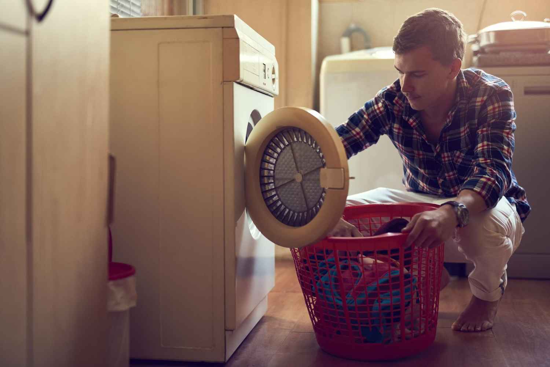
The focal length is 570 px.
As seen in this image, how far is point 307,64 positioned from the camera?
2773 mm

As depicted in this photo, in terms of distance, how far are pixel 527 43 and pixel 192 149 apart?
1.71 metres

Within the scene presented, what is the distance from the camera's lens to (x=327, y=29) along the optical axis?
10.2 ft

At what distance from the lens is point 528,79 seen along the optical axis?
2381 millimetres

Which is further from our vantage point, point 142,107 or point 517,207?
point 517,207

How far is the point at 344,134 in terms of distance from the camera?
5.93ft

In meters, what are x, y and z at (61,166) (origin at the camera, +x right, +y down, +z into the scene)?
(-0.32, -0.03, 0.85)

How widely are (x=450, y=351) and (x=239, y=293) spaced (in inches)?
21.9

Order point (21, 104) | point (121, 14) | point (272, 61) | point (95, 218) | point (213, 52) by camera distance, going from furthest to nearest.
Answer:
point (121, 14)
point (272, 61)
point (213, 52)
point (95, 218)
point (21, 104)

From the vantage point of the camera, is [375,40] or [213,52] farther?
[375,40]

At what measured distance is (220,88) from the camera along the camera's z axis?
52.5 inches

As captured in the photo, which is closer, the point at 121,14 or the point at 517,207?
the point at 517,207

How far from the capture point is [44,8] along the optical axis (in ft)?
2.59

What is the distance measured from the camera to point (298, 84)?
2779mm

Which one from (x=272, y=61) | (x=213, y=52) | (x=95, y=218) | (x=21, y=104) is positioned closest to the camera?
(x=21, y=104)

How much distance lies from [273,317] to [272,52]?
0.83m

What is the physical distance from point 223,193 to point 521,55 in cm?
166

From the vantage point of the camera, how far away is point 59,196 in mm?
848

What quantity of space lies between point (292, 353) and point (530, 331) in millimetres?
707

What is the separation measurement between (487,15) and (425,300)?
2.07 metres

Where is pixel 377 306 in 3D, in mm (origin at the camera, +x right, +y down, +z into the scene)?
(238, 286, 1323)

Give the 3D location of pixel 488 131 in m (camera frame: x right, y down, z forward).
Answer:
(0.58, -0.14, 1.56)

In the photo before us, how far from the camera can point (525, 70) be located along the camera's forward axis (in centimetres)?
238
